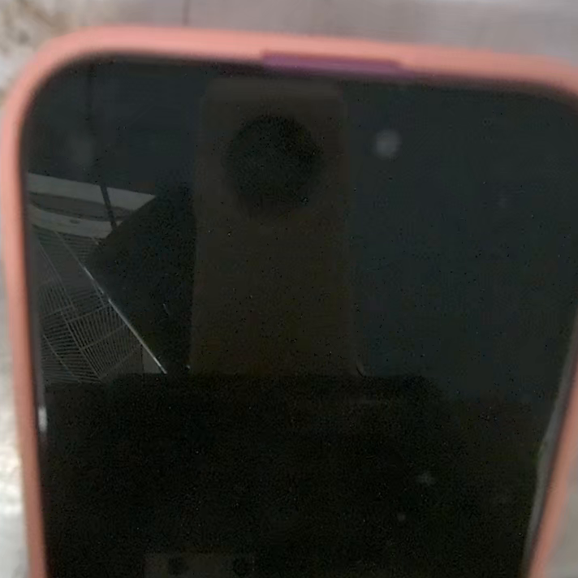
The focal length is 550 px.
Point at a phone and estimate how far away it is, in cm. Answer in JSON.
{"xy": [314, 233], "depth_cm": 6.6}
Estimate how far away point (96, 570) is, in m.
0.079
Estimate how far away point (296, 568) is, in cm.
8.0
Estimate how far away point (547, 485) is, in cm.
7.6
